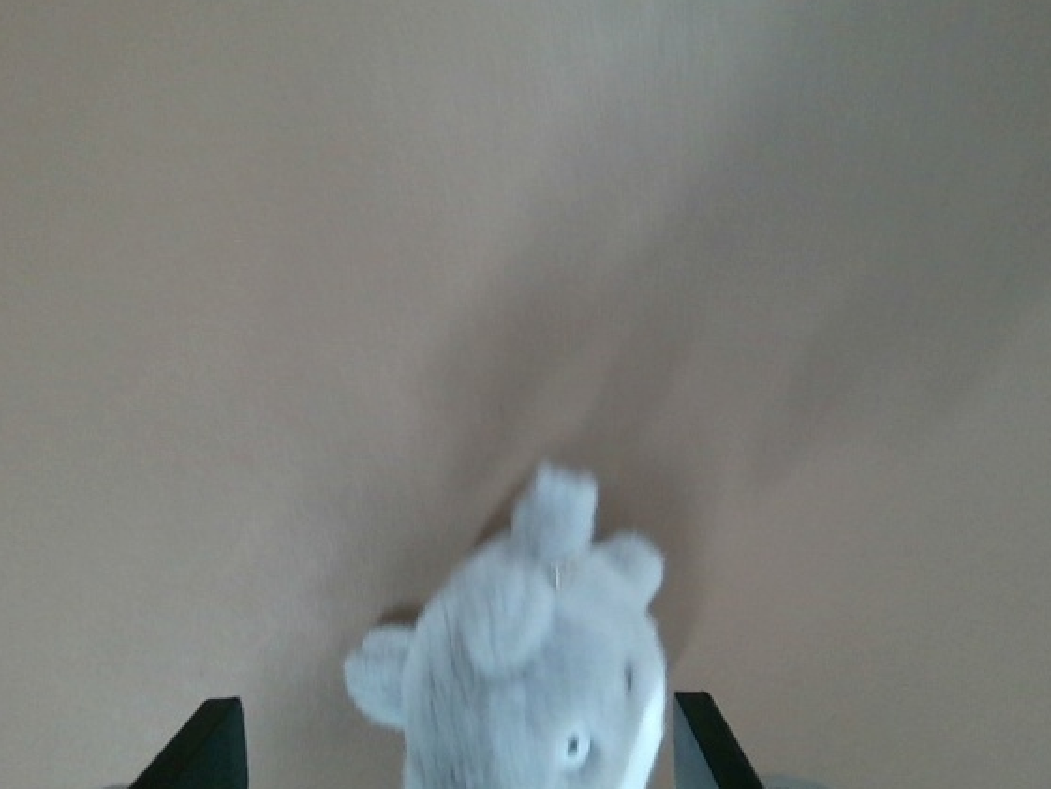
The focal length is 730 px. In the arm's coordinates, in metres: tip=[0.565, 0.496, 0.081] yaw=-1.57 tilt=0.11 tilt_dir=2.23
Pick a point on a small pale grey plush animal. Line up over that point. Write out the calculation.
Small pale grey plush animal: pixel (532, 724)
Going straight down, the gripper lands at: (469, 674)
Gap right in the image ~ 0.016 m
Gap up in the image ~ -0.011 m
Image right, in the arm's axes = (cos(yaw), sin(yaw)) = (cos(-1.57), sin(-1.57)) = (0.001, -1.000)
Image up, in the arm's axes = (-sin(yaw), cos(yaw)) = (1.000, 0.001)
Move = gap right * image right + gap up * image up = 0.016 * (0.001, -1.000) + (-0.011) * (1.000, 0.001) = (-0.011, -0.016) m
New position = tip + move = (0.565, 0.496) + (-0.011, -0.016) = (0.554, 0.480) m
Distance to move = sqrt((-0.011)**2 + (-0.016)**2) = 0.019 m
Lined up to begin with (within 0.02 m)? 0.019 < 0.02, so yes
